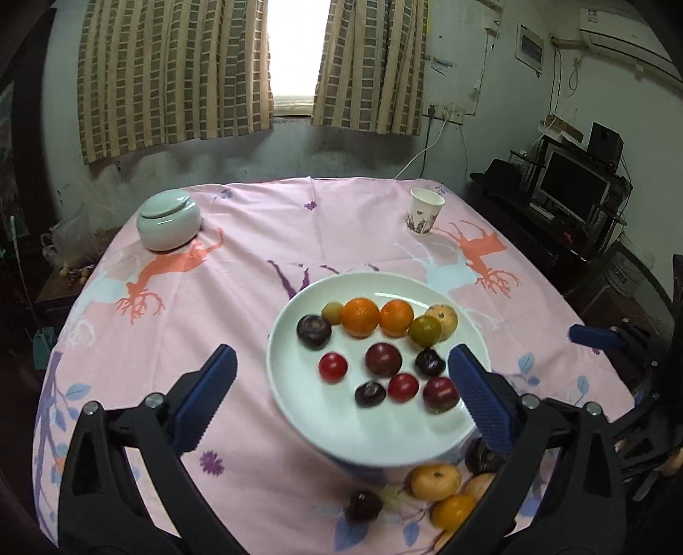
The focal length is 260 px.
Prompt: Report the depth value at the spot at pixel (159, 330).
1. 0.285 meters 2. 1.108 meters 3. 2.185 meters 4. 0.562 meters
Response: 1

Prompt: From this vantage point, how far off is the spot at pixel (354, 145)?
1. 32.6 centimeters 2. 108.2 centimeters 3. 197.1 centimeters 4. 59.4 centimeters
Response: 2

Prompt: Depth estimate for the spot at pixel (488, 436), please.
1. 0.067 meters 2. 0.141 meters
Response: 1

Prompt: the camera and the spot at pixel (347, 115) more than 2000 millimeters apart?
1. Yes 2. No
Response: 2

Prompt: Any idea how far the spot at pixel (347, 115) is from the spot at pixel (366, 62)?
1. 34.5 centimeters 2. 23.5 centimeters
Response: 2

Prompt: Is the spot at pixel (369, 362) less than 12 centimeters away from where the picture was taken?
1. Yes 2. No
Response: 2

